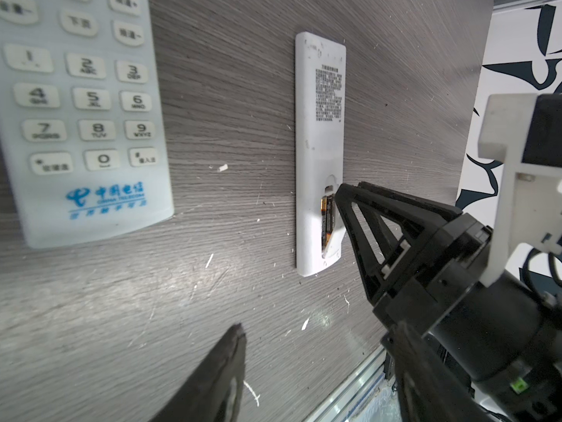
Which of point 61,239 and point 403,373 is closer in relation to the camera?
point 403,373

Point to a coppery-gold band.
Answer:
(324, 204)

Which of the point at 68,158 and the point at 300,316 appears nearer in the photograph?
the point at 68,158

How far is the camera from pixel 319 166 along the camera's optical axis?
0.205m

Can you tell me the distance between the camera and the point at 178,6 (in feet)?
0.442

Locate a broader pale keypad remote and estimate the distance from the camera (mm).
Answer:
[71, 112], 104 mm

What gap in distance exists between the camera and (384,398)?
490 mm

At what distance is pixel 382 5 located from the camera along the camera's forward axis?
0.245 meters

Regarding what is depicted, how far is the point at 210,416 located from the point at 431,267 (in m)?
0.123

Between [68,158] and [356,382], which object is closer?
[68,158]

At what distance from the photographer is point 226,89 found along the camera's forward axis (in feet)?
0.529

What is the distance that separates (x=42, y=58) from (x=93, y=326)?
11.3 cm

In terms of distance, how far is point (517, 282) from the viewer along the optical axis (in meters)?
0.128

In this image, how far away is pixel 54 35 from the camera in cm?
9.6

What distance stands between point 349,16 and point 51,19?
0.694ft

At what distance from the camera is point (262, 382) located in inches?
9.67

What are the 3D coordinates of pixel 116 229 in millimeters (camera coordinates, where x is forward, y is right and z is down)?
(121, -68, 7)

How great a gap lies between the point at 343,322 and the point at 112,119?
31.2 cm

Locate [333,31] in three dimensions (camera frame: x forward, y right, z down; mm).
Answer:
(209, 45, -144)
